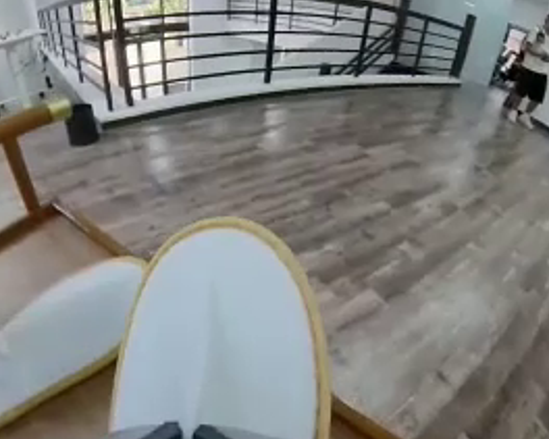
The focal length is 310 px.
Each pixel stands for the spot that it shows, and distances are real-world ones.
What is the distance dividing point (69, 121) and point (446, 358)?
2474 millimetres

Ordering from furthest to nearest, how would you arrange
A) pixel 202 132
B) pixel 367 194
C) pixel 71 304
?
pixel 202 132
pixel 367 194
pixel 71 304

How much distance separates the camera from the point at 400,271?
1384 mm

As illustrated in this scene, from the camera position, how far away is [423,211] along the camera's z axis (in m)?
1.812

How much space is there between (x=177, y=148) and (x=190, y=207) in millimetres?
655

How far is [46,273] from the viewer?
0.893 feet

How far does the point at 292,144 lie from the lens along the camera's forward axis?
7.307 ft

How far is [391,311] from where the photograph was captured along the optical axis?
1.199 m

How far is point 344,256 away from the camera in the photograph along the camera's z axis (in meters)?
1.400

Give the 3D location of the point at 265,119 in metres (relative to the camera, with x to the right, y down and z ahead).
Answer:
(-0.058, -0.807, 2.553)

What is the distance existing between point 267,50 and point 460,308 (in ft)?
8.726

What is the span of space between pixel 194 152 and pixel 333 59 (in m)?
2.658

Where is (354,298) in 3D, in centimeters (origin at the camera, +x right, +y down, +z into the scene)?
(32.0, 30.0, 122.2)

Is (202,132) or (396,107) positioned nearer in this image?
(202,132)

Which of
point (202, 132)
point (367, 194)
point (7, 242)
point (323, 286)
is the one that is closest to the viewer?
point (7, 242)

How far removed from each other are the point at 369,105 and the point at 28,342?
353.9 centimetres

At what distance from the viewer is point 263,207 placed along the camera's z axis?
5.245 ft

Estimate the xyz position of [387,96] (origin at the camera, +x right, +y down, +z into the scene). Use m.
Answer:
(1.349, -1.434, 3.691)

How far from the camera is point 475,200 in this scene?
2044mm

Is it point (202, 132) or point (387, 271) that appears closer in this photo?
point (387, 271)

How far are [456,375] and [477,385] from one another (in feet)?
0.302

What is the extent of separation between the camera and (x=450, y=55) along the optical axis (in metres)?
5.156
